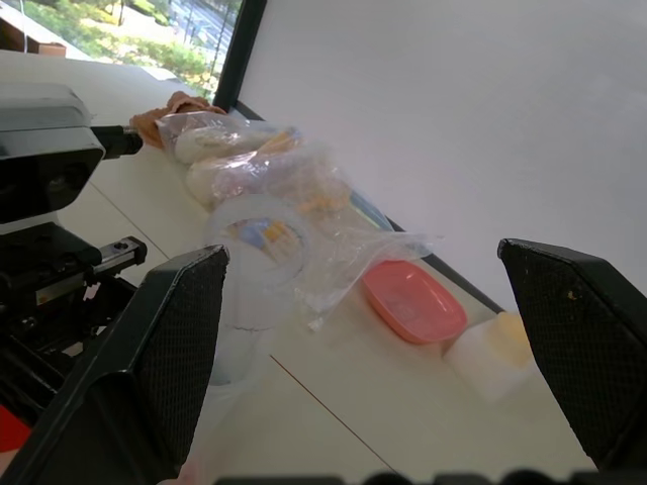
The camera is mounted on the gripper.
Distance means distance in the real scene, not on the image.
- the point at (233, 47) → the point at (245, 139) length: 0.42m.
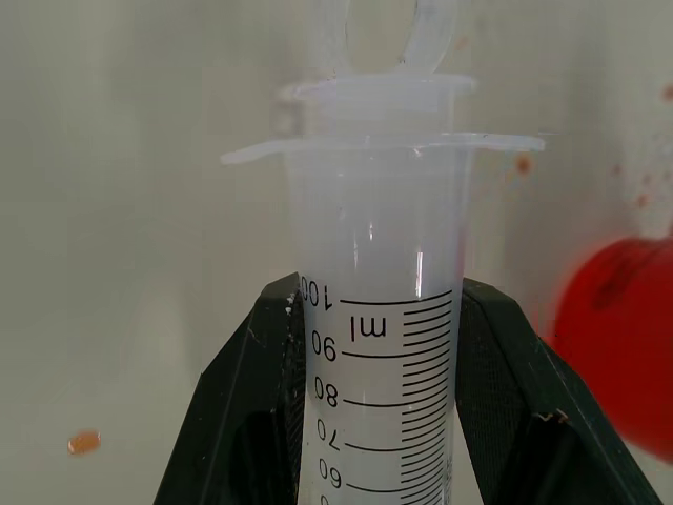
- the point at (382, 484) → the point at (455, 328) length: 0.04m.
